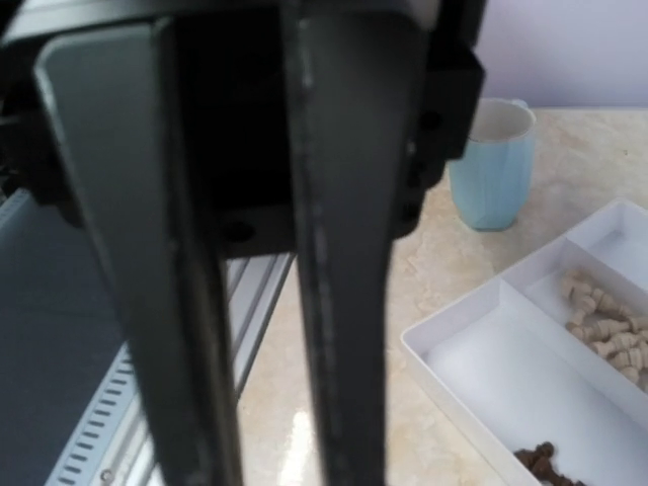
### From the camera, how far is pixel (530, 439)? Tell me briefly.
Approximately 32.6cm.

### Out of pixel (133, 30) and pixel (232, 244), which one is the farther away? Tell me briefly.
Pixel (232, 244).

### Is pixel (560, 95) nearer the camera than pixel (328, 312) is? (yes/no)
no

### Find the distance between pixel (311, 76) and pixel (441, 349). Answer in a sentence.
It comes to 36.5cm.

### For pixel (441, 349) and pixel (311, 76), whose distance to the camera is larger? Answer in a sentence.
Pixel (441, 349) is farther.

